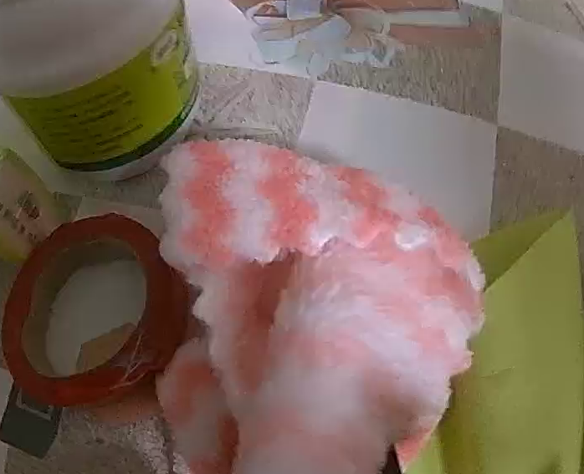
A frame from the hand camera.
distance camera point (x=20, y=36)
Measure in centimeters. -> 9.6
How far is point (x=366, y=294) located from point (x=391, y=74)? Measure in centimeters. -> 11.0
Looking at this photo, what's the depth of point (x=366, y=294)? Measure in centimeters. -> 9.7
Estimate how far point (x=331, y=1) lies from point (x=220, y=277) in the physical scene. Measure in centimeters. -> 14.0
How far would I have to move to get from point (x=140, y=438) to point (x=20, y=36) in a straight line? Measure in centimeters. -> 10.9
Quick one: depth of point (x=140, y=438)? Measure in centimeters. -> 13.2
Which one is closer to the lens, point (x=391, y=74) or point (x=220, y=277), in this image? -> point (x=220, y=277)
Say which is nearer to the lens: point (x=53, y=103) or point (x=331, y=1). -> point (x=53, y=103)
